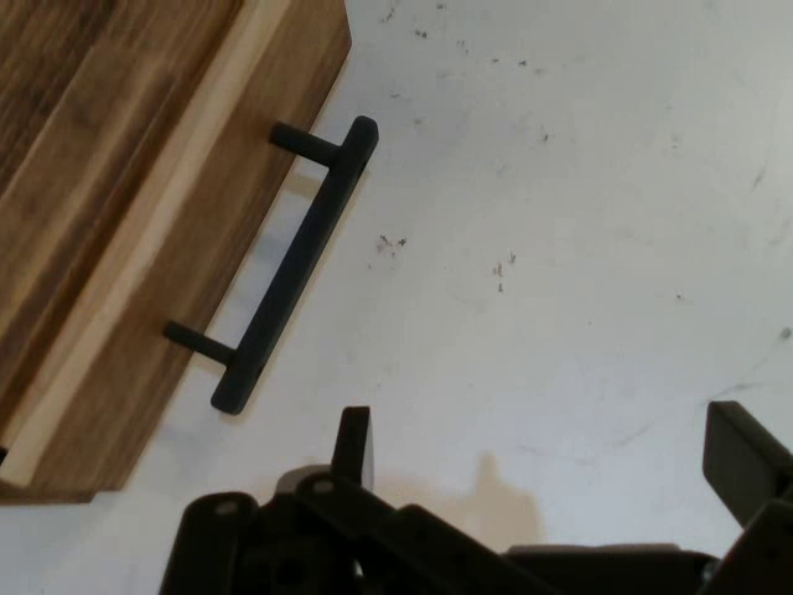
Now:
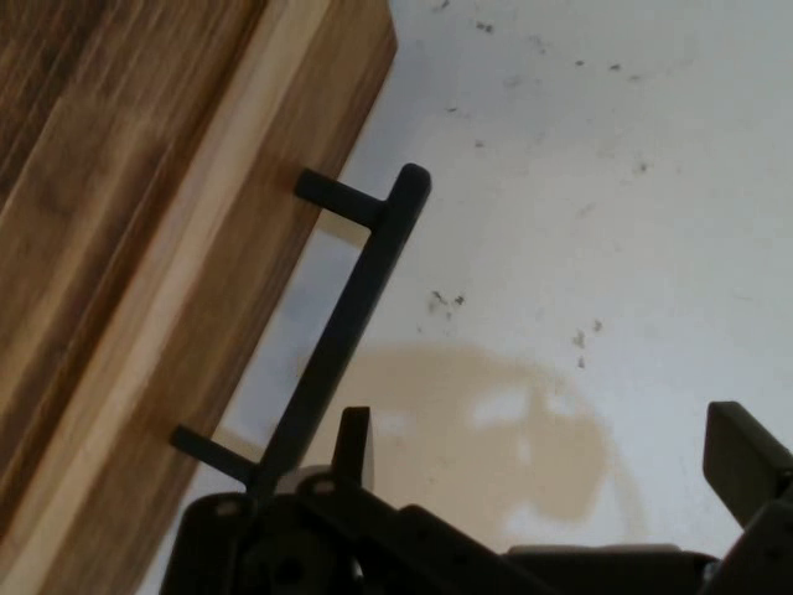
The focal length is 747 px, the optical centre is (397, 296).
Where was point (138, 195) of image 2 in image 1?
[151, 114]
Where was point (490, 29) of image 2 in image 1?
[425, 35]
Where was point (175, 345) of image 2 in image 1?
[175, 238]
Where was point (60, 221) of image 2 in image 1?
[90, 132]
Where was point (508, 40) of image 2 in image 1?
[439, 43]
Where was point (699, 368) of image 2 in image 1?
[592, 290]
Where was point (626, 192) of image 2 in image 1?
[533, 157]
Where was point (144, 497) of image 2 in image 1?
[141, 379]
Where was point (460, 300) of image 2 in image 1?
[402, 242]
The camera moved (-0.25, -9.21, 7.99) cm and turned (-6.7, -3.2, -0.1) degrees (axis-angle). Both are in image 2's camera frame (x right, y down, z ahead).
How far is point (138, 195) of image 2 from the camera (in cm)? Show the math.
Same point in image 1: (151, 114)
Lens distortion: small
Corrected for the turn = (151, 114) rotated by (6.7, 3.2, 0.1) degrees = (189, 22)
Shift in y = 22 − 195 = -173 px
Pixels from centre = 22 − 296 = -274 px
Depth = (focal length × move down − pixels from centre × move ahead) / shift = (747 × (-9.21) − (-274) × 7.99) / (-173) = (-6879.87 − (-2189.26)) / (-173) = -4690.61 / (-173) = 27.1 cm
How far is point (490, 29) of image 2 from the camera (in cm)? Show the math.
Same point in image 1: (425, 35)
Lens distortion: small
Corrected for the turn = (425, 35) rotated by (6.7, 3.2, 0.1) degrees = (470, -69)
Shift in y = -69 − 29 = -98 px
Pixels from centre = -69 − 296 = -365 px
Depth = (focal length × move down − pixels from centre × move ahead) / shift = (747 × (-9.21) − (-365) × 7.99) / (-98) = (-6879.87 − (-2916.35)) / (-98) = -3963.52 / (-98) = 40.4 cm
